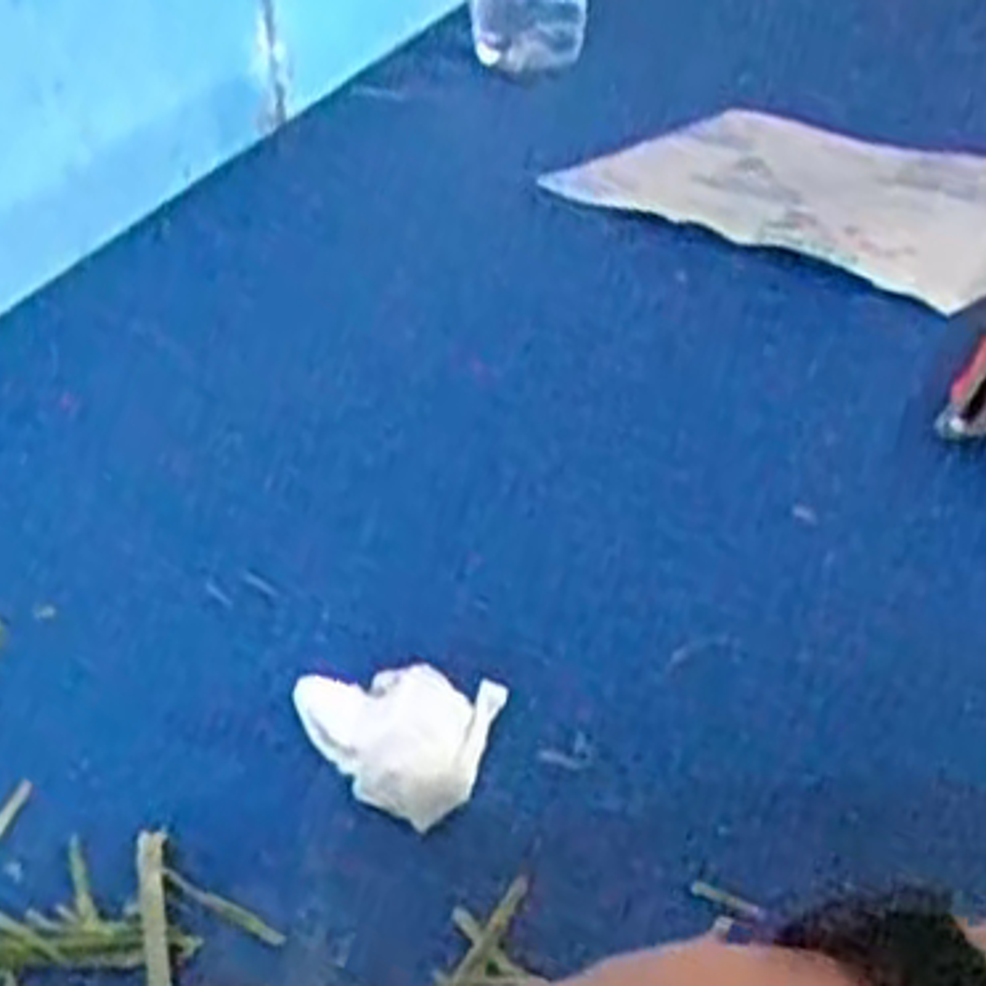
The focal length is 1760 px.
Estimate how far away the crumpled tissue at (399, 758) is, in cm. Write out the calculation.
Edges: (291, 699), (508, 699)
Physical size ≈ 5.7 cm
Apparent size = 508 − 291 = 217 px
Depth = focal length × physical size ÷ apparent size = 1760 × 5.7 ÷ 217 = 46.2 cm
